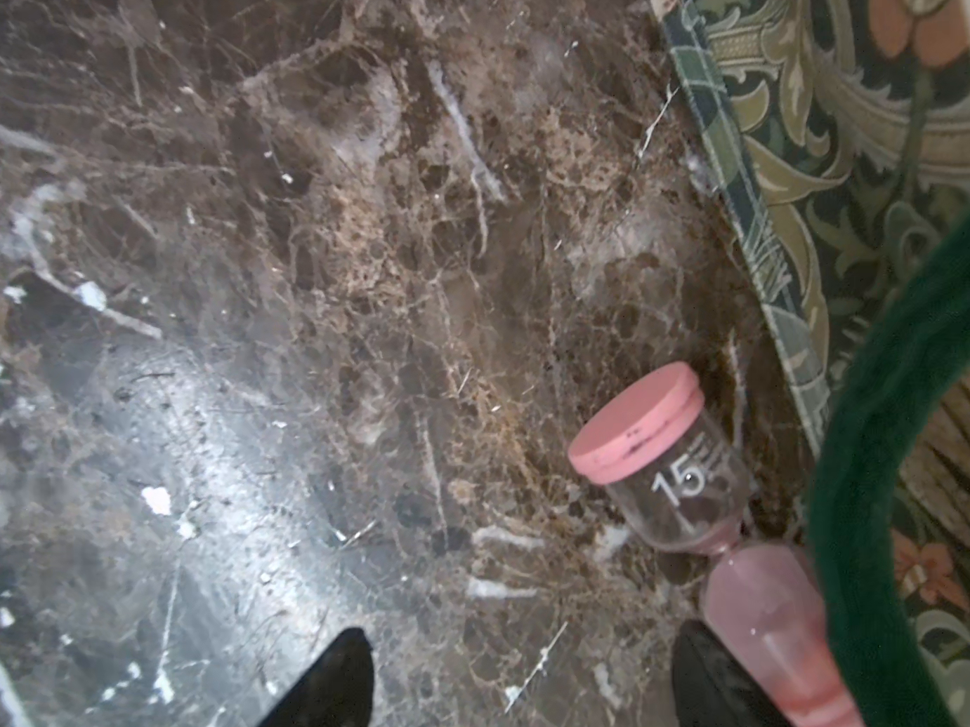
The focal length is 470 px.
- On which side, left or right, of the fingers is the pink hourglass seen at (652, 449)?
- Right
- what is distance of the pink hourglass seen at (652, 449) to the camera
- ~120 millimetres
- Gripper-frame vertical error to the pink hourglass seen at (652, 449)?
- Up: 20 millimetres
